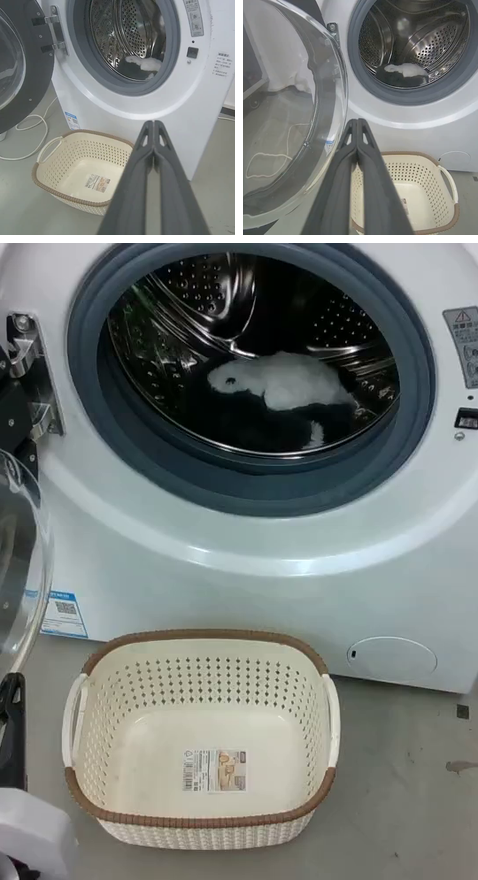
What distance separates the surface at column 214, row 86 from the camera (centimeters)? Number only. 31.9
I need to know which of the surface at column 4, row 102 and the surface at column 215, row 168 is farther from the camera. surface at column 215, row 168
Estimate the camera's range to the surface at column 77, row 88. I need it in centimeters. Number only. 61.4
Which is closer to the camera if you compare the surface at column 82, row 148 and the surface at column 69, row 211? surface at column 69, row 211
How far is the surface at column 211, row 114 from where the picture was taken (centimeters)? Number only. 36.1
